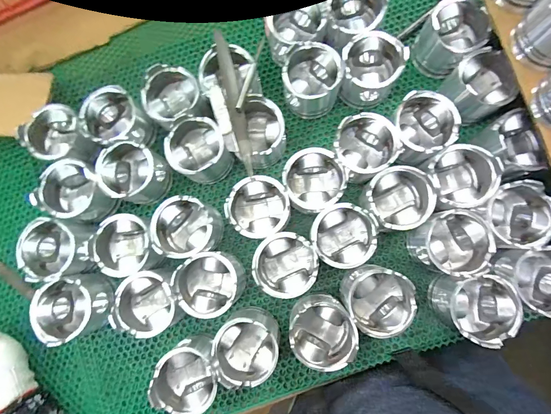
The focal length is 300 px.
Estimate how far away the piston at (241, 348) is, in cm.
45.4
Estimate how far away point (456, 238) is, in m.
0.41
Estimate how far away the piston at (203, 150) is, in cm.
49.5
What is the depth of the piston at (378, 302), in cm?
45.1
